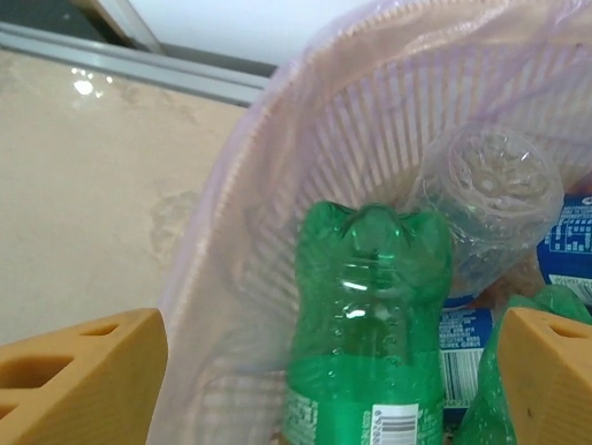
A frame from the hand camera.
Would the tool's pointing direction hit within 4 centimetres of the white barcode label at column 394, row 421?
no
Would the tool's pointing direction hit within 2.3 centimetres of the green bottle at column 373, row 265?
no
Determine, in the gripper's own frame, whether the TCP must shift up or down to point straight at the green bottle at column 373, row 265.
down
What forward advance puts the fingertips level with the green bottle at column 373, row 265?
6 centimetres
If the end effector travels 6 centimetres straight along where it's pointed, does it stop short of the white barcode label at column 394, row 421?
no
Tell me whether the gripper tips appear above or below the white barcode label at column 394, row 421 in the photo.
above
